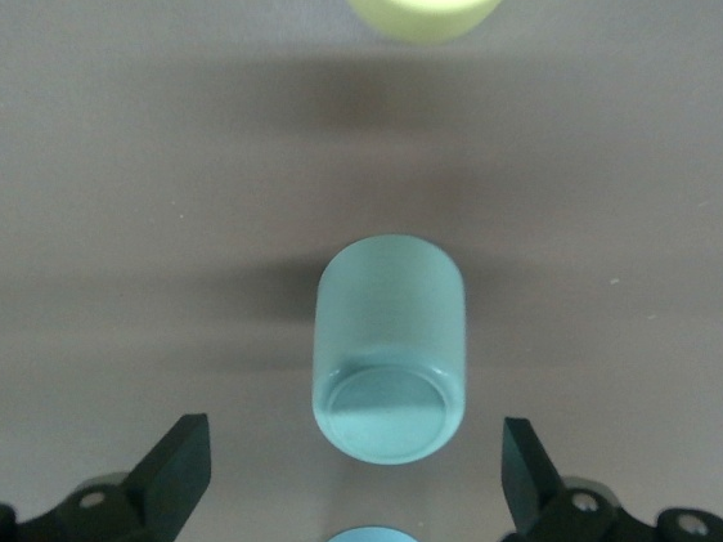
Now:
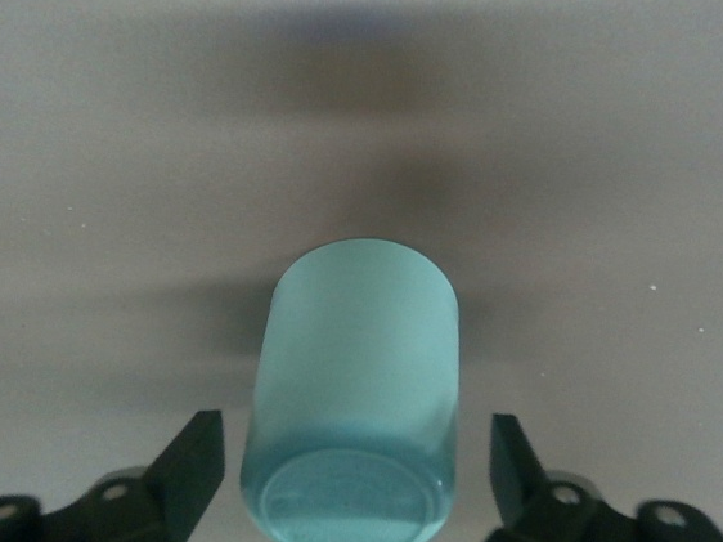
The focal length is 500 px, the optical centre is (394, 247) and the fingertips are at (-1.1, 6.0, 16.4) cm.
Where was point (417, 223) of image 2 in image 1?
[436, 223]
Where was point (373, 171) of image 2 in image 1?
[403, 182]
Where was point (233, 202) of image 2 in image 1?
[293, 203]
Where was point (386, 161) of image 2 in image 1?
[413, 175]
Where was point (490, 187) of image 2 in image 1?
[495, 196]
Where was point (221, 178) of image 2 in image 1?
[284, 184]
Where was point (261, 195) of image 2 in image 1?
[315, 198]
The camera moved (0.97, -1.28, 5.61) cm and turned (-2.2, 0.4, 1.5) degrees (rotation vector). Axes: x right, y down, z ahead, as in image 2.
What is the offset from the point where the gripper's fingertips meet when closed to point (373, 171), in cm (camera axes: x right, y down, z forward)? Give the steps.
Same point in image 1: (403, 182)
Lens distortion: small
With the camera's turn undone = (403, 182) rotated by (2.2, -0.4, -1.5) degrees = (398, 162)
Parallax in x = 398 - 373 = 25 px
Pixels from centre = 398 - 394 = 4 px
Depth = (focal length × move right - pixels from centre × move ahead) / parallax = (500 × 0.97 - 4 × 5.61) / 25 = (485 - 22.44) / 25 = 462.56 / 25 = 18.5 cm
Right of the camera = (x - centre x) × depth / focal length = (373 - 394) × 18.5 / 500 = -0.8 cm
Down from the camera = (y - centre y) × depth / focal length = (171 - 247) × 18.5 / 500 = -2.8 cm
From the fingertips = (right, down, depth) - fingertips = (-0.8, -2.8, 18.5) - (-1.1, 6.0, 16.4) = (0.3, -8.8, 2.1) cm
Would the fingertips close on that exact spot? no
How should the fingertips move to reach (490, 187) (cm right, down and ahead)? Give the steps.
Same point in image 1: (495, 196)
Lens distortion: small
With the camera's turn undone = (495, 196) rotated by (2.2, -0.4, -1.5) degrees = (490, 174)
Parallax in y = 174 - 187 = -13 px
Pixels from centre = 174 - 247 = -73 px
Depth = (focal length × move down - pixels from centre × move ahead) / parallax = (500 × (-1.28) - (-73) × 5.61) / (-13) = (-640 - (-409.53)) / (-13) = -230.47 / (-13) = 17.7 cm
Right of the camera = (x - centre x) × depth / focal length = (490 - 394) × 17.7 / 500 = 3.4 cm
Down from the camera = (y - centre y) × depth / focal length = (187 - 247) × 17.7 / 500 = -2.1 cm
From the fingertips = (right, down, depth) - fingertips = (3.4, -2.1, 17.7) - (-1.1, 6.0, 16.4) = (4.5, -8.1, 1.3) cm
Would the fingertips close on that exact spot? no
